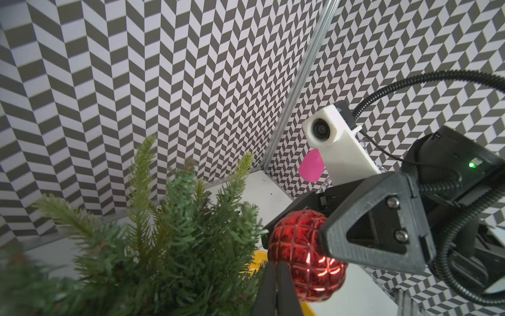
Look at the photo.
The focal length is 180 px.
how far left-right is the red bauble relative to the hand
(in cm) Round it. Digits only. Count right as positive.
+3
